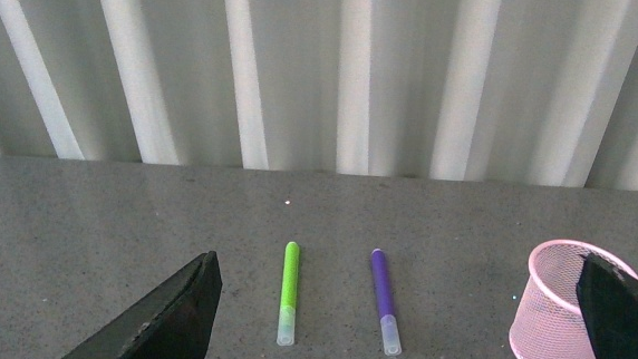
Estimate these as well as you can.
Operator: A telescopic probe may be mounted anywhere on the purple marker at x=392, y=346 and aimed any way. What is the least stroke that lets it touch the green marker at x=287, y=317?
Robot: 3.2 inches.
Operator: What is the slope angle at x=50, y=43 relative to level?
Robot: 87°.
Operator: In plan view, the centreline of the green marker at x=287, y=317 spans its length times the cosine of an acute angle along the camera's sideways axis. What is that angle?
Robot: 89°.
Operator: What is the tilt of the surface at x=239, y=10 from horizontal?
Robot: 85°.
